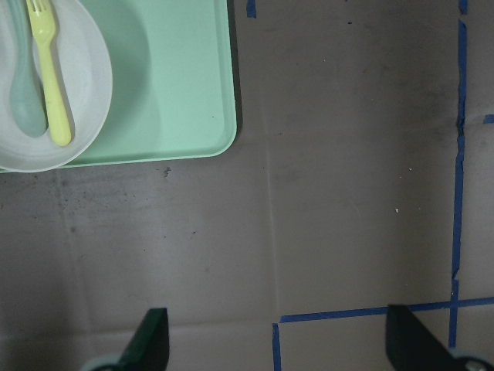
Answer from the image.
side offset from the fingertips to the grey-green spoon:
27 centimeters left
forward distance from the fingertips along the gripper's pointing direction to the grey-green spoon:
26 centimeters
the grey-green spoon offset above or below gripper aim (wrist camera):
13 centimeters up
